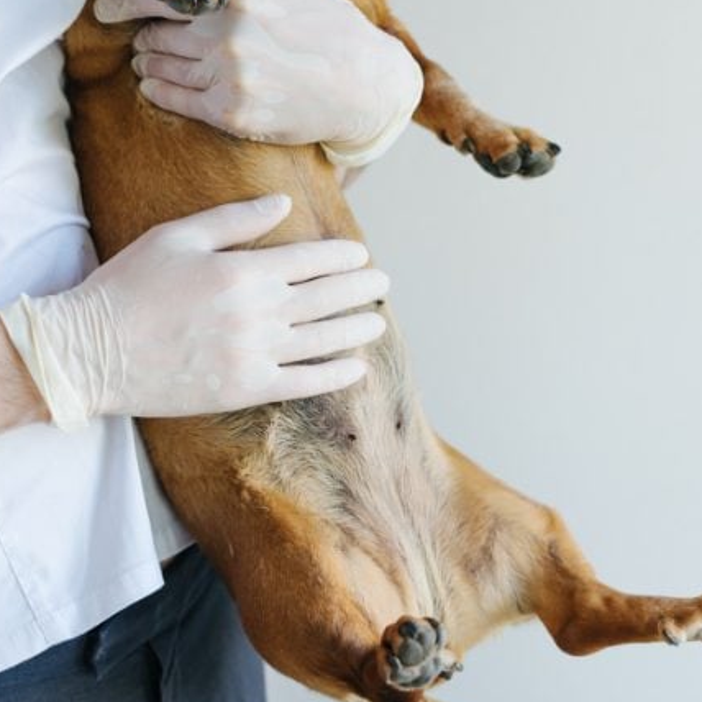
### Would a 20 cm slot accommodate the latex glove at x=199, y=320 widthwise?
yep

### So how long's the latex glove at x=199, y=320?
22.0 cm

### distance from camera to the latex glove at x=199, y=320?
106.9 cm

